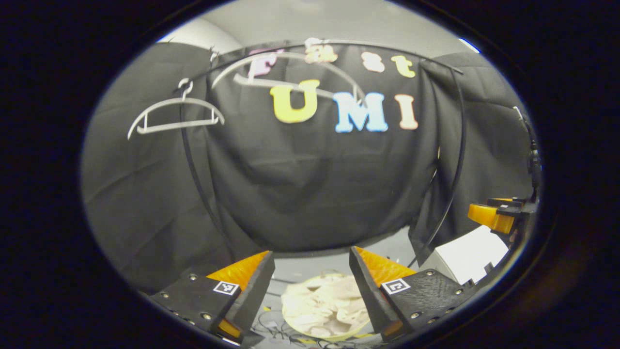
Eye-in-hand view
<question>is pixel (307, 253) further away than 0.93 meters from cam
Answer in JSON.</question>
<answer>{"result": true}</answer>
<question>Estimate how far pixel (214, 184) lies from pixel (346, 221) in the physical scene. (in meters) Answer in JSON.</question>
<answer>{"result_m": 1.081}</answer>
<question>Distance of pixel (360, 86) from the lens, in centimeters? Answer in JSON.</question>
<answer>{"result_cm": 91.0}</answer>
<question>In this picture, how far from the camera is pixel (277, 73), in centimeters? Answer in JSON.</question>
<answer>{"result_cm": 94.6}</answer>
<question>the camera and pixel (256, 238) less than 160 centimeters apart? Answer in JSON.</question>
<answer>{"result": true}</answer>
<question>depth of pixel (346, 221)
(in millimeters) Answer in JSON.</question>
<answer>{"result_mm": 1160}</answer>
